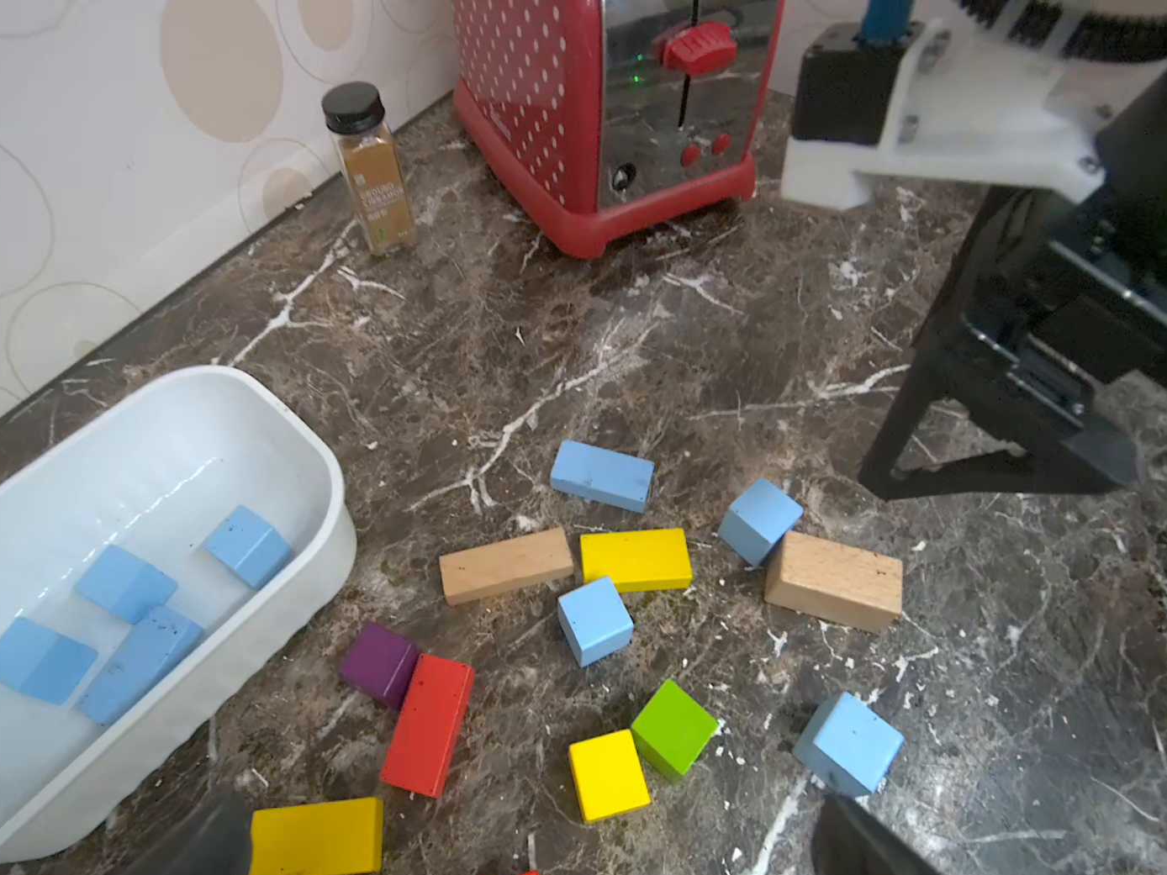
Query: To slide the yellow block @ 312,842 horizontally in the image until it touches the small matte sky-blue cube @ 850,744, which way does the yellow block @ 312,842 move, right or left?
a: right
b: left
Result: a
Query: Is it true or false that the tan block @ 838,582 lies on the side of the yellow block @ 312,842 opposite the right?
a: true
b: false
Result: b
Query: If the goal is to get the tan block @ 838,582 farther from the photo's vertical midline, should I tap its right or left side?
a: left
b: right
Result: a
